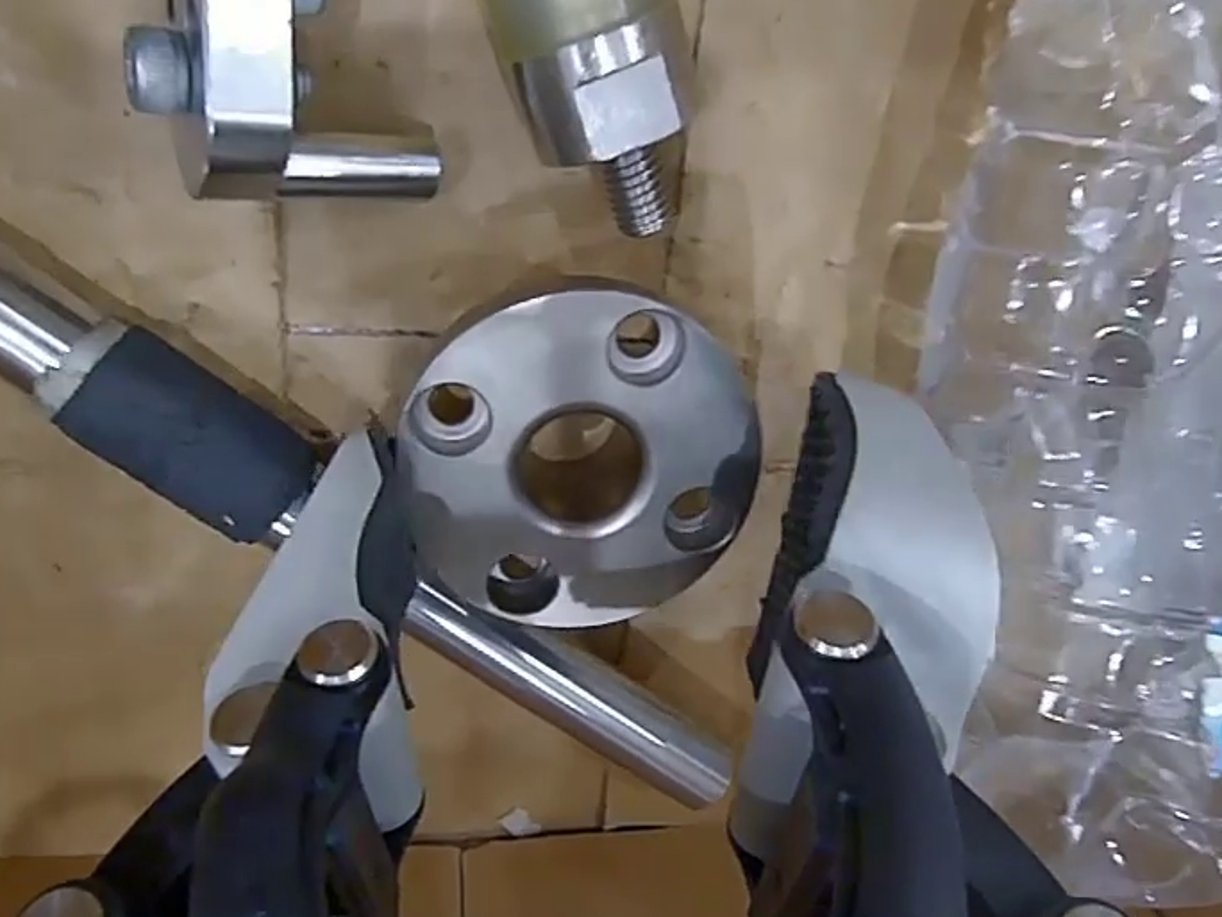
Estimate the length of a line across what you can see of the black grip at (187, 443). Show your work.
Physical span ≈ 1.8 cm
Edge pixels: (157, 492), (227, 382)
Apparent span = √((227 − 157)² + (492 − 382)²) = 130 px
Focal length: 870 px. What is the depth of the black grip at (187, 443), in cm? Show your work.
Distance = focal length × physical span / apparent span = 870 × 1.8 / 130 = 12.0 cm
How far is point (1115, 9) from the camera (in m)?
0.10
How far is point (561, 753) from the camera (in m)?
0.18
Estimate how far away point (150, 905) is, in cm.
7.0
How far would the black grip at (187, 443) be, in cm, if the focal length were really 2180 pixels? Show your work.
Distance = focal length × physical span / apparent span = 2180 × 1.8 / 130 = 30.2 cm
